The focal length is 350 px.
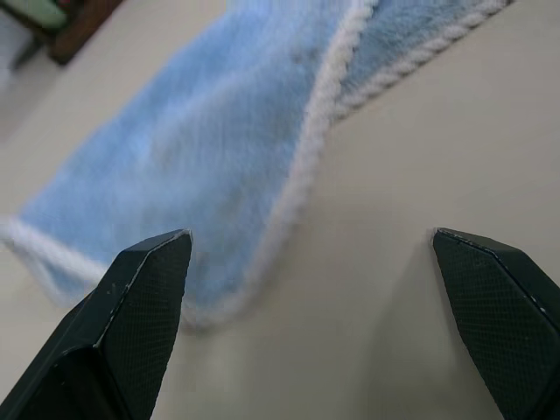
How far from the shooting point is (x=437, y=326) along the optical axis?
92 millimetres

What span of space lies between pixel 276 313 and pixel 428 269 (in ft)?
0.162

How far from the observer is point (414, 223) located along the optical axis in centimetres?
10.5

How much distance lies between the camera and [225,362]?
11.5 centimetres

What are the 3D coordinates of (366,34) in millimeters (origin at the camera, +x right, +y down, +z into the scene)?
(34, -70, 135)

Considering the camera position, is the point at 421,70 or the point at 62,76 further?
the point at 62,76

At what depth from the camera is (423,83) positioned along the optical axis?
4.83 inches

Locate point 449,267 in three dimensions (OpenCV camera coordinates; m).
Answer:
(0.043, 0.014, 0.087)

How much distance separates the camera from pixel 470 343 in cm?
8.0

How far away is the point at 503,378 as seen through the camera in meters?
0.069

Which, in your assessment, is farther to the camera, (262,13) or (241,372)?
(262,13)

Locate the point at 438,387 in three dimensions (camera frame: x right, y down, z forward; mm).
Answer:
(39, 44, 85)

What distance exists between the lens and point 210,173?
0.142 m

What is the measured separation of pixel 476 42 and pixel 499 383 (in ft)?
0.351

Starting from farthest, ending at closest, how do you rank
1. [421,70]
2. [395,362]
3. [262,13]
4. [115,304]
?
[262,13]
[421,70]
[395,362]
[115,304]

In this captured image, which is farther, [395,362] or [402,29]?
[402,29]

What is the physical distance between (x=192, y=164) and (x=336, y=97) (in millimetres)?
66

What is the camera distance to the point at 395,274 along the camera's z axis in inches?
4.01

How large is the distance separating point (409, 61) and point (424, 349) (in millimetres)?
99

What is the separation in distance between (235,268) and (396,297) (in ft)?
0.184

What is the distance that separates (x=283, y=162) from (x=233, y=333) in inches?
2.54

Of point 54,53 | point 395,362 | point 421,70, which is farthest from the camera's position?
point 54,53

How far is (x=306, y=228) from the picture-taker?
121 mm
